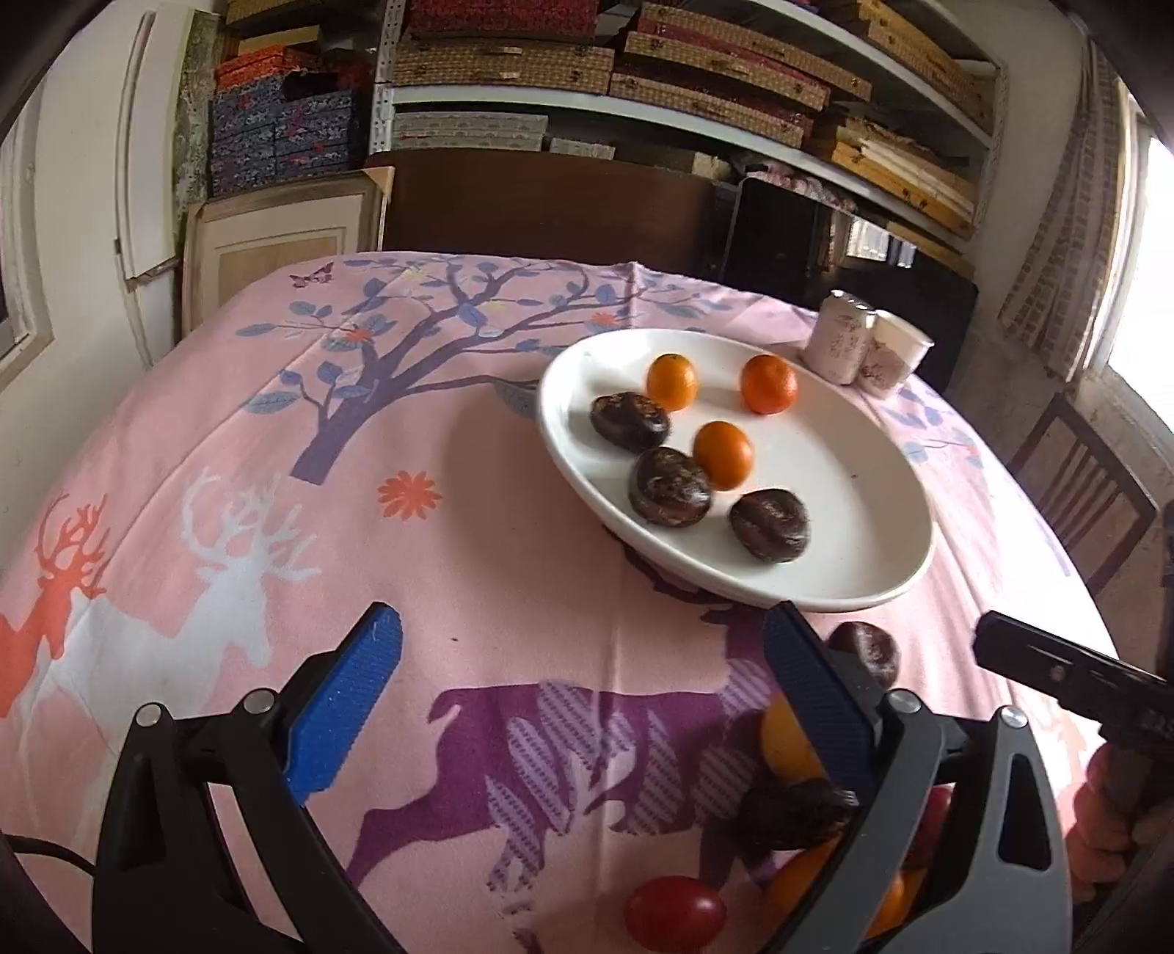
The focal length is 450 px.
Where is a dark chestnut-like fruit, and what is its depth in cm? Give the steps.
Position in the image: (670, 492)
Endpoints: (631, 475), (711, 502)
Size in pixels = √((711 - 631)² + (502 - 475)²) = 84 px
Physical size ≈ 4.1 cm
Depth = focal length · physical size / size in pixels = 450 · 4.1 / 84 = 22.0 cm
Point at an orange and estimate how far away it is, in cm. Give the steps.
Position in the image: (723, 452)
Endpoints: (706, 424), (742, 482)
Size in pixels = √((742 - 706)² + (482 - 424)²) = 68 px
Physical size ≈ 3.5 cm
Depth = focal length · physical size / size in pixels = 450 · 3.5 / 68 = 23.2 cm
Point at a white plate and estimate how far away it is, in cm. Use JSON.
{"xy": [866, 501], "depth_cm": 25.9}
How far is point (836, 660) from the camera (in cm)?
8.0
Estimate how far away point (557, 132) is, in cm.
96.1
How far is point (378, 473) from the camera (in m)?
0.220
